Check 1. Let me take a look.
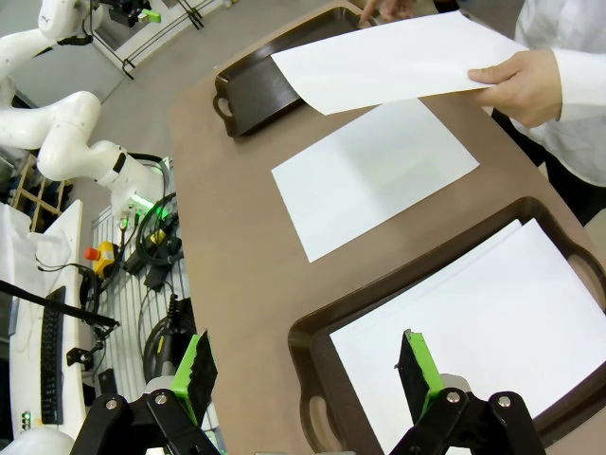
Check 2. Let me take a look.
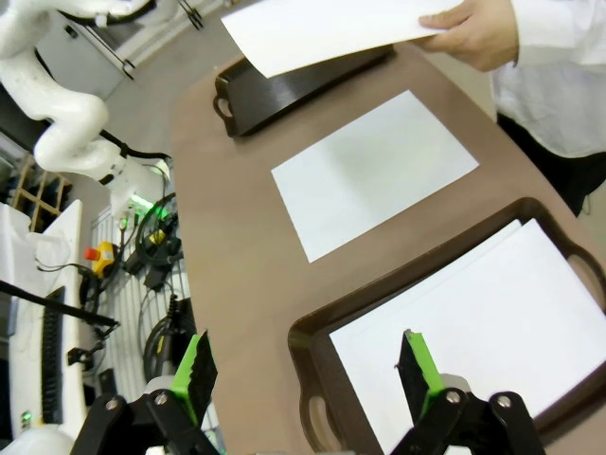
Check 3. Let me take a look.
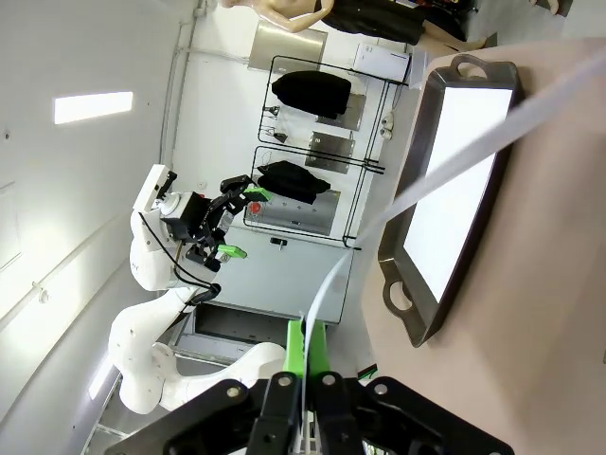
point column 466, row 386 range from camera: 34 centimeters
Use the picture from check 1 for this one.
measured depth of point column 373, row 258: 47 centimeters
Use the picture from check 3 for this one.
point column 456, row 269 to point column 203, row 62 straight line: 420 centimeters
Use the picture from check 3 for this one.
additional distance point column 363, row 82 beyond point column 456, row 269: 336 centimeters
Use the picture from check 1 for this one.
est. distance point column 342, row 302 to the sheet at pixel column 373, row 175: 21 centimeters
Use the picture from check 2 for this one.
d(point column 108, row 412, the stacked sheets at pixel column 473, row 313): 40 centimeters
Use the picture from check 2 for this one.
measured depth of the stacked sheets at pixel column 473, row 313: 38 centimeters
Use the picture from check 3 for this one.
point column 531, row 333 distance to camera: 26 centimeters
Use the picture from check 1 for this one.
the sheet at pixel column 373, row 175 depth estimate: 53 centimeters
